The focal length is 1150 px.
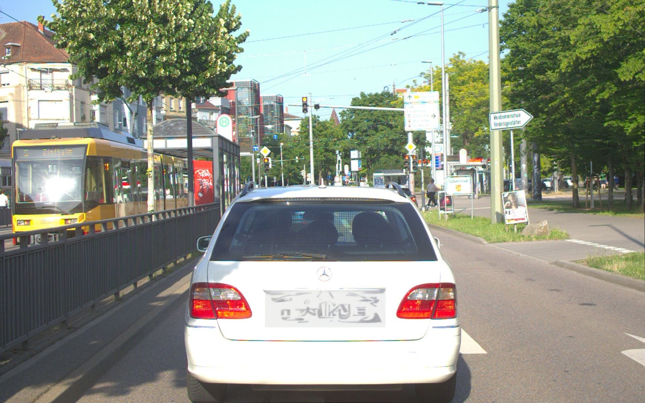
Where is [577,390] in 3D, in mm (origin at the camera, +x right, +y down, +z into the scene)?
(1878, 1404, 8414)

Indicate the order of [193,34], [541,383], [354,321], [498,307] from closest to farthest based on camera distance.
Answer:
[354,321], [541,383], [498,307], [193,34]

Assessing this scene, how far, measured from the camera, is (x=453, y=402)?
7.35 meters

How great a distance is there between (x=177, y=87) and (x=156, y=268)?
467cm

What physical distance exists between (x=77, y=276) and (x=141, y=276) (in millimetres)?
3811

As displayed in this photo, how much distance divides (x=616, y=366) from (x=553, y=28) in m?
38.6

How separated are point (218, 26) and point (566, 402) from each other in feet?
43.2

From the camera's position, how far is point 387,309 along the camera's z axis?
6.57 m

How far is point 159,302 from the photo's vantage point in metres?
13.6

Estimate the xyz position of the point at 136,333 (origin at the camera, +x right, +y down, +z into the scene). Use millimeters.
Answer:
(-1722, 1261, 10764)

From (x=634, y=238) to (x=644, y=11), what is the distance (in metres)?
9.33

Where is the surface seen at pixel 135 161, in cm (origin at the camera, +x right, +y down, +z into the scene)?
(-552, -109, 3443)

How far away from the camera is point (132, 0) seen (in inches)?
761

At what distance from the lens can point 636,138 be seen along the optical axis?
38.1 m

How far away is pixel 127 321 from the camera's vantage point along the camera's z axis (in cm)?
1172

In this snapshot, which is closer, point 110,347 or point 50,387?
point 50,387

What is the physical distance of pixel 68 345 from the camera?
32.8 ft

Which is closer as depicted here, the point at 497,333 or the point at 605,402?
the point at 605,402

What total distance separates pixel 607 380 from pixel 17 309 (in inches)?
180

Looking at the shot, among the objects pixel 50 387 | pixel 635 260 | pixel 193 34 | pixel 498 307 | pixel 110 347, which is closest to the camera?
pixel 50 387

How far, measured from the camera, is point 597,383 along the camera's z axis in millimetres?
8742

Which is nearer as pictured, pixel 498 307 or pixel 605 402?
pixel 605 402

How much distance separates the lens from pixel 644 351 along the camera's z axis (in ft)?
34.0
